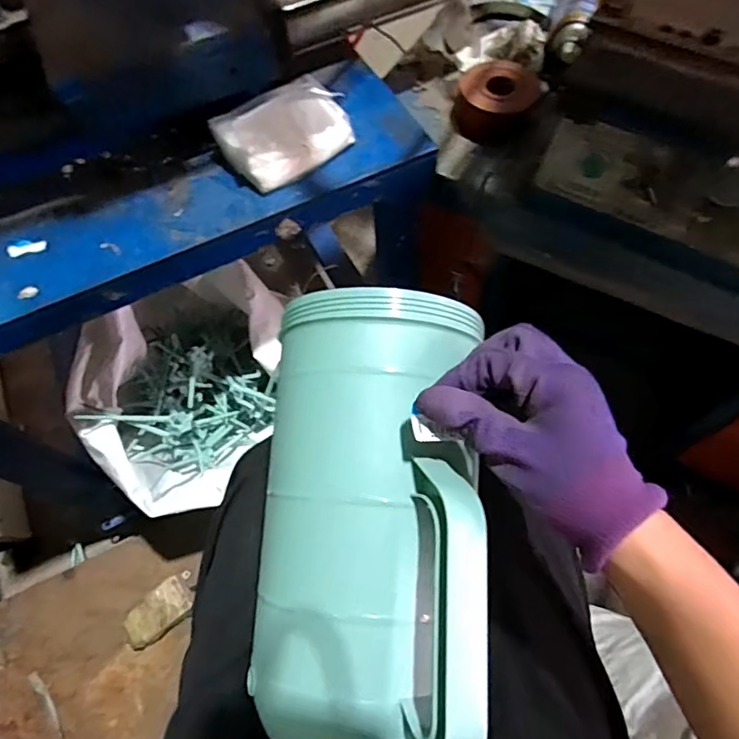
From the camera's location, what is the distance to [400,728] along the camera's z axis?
28.6 centimetres

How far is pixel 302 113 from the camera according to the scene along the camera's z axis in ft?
1.71

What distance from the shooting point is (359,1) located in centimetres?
56.7

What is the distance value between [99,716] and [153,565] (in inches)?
8.91

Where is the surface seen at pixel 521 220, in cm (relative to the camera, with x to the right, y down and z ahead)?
(18.4, -18.0, 62.3)

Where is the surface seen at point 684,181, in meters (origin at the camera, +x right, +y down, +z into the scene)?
(0.312, -0.186, 0.511)

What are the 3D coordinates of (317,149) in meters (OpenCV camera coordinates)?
(-0.053, -0.223, 0.523)

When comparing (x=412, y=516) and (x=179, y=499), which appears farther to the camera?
(x=179, y=499)

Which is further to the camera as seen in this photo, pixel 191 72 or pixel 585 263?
pixel 585 263

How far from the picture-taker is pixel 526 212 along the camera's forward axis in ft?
2.02

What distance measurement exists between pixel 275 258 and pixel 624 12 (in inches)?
38.08

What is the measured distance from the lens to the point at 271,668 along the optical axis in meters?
0.31

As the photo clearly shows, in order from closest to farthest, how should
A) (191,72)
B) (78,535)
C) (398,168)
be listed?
(191,72) → (398,168) → (78,535)

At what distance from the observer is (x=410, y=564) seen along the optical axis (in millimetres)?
306

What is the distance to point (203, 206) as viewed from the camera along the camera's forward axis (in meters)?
0.52

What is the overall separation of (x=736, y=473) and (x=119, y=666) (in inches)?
41.61

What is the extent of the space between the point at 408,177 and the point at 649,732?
0.61m

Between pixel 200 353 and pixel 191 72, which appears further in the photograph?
pixel 200 353

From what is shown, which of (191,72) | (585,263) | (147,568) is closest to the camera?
(191,72)

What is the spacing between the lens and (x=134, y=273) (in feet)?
1.61

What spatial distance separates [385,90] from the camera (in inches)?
23.21

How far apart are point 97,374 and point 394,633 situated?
57.5 centimetres

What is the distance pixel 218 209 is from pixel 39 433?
3.064 ft
